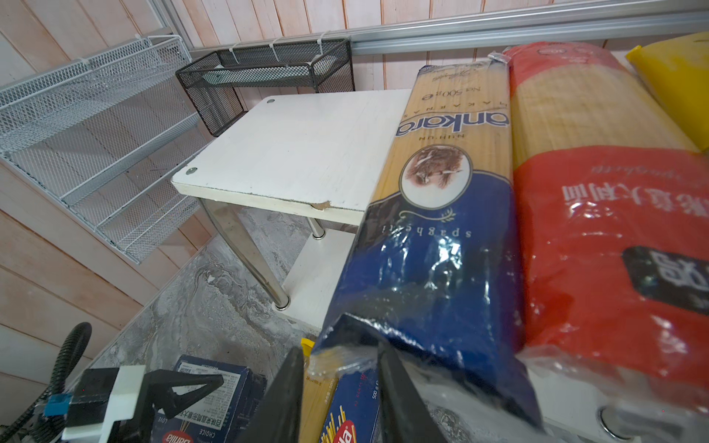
Prompt: how much deeper in the frame is the surface at (186, 88) than the surface at (387, 54)
Response: Estimated 117 mm.

Prompt: What depth would a depth sensor at the camera report for the surface at (495, 312)?
Response: It's 89 mm away.

Prompt: Who is nearer to the camera, the surface at (100, 137) or the surface at (299, 366)?
Response: It looks like the surface at (299, 366) is nearer.

Prompt: Please tell me the depth of the surface at (504, 113) as seen from the camera.
Response: Roughly 173 mm from the viewpoint.

Prompt: Tell me the distance from the camera to the surface at (449, 356).
Response: The surface at (449, 356) sits about 83 mm away.

